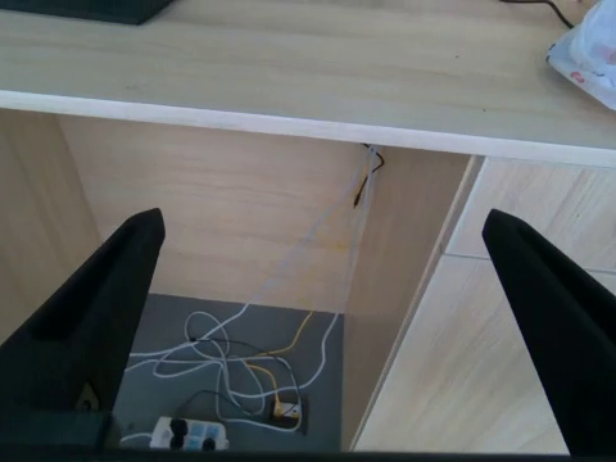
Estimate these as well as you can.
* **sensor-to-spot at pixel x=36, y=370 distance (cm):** 7.2
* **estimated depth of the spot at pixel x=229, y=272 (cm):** 125.8
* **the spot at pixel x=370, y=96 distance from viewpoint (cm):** 42.1
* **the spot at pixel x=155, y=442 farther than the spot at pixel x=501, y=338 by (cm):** 43.6
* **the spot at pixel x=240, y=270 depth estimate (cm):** 124.5
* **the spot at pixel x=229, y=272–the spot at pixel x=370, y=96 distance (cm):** 92.3
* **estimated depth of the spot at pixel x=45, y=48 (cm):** 45.5
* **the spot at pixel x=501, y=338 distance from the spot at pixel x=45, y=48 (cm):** 66.2
